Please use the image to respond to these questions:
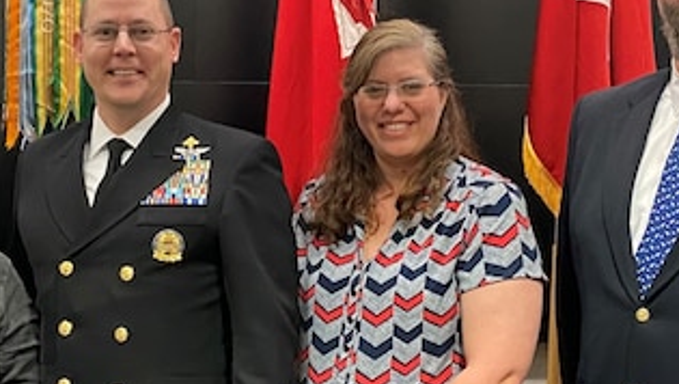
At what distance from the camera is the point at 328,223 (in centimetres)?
200

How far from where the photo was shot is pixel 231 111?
3.20 meters

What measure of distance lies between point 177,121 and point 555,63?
98 centimetres

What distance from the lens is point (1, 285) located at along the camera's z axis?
188 cm

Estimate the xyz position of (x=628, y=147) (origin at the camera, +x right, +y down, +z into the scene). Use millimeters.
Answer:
(416, -64, 1904)

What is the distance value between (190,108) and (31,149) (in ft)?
3.79

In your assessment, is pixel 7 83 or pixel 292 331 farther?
pixel 7 83

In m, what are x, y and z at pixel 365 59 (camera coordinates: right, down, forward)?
(0.04, -0.21, 2.01)

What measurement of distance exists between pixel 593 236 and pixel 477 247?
17 centimetres

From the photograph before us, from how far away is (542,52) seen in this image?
2674 mm

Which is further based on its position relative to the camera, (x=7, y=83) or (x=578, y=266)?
(x=7, y=83)

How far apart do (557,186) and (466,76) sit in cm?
65

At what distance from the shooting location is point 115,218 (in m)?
1.89

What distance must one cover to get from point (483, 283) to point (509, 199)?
14 cm

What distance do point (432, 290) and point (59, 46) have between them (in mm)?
991

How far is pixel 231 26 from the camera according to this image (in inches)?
126

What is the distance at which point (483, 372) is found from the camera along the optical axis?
1893 mm

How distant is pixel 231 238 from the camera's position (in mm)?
1880

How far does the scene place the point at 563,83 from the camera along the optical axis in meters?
2.65

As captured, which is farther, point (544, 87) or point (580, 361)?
point (544, 87)

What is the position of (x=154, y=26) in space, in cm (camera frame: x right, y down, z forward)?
(-28, -25, 193)
